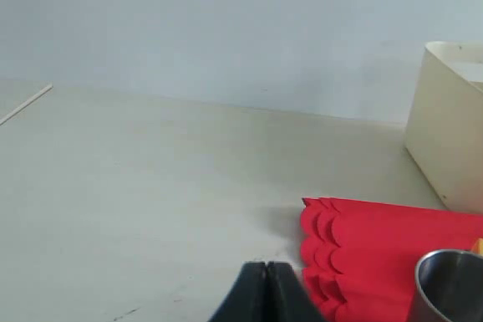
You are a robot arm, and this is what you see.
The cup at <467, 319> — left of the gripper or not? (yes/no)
no
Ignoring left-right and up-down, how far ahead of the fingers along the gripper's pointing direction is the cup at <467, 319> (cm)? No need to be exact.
approximately 12 centimetres
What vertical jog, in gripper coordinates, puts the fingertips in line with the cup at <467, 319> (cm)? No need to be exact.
11 centimetres down
